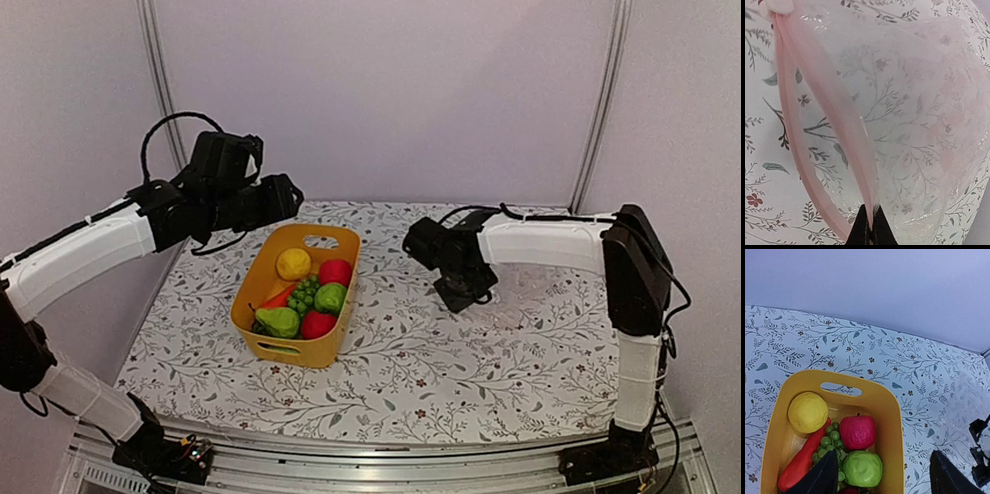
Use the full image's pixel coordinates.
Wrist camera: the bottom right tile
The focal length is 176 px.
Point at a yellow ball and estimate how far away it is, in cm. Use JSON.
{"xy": [808, 412], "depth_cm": 27.8}
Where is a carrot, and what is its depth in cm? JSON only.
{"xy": [802, 460], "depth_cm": 26.1}
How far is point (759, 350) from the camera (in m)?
0.362
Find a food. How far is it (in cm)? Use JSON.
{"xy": [857, 432], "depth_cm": 30.0}
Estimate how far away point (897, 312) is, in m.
0.545
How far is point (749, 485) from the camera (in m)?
0.216
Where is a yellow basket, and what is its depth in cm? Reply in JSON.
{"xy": [892, 424], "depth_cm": 30.9}
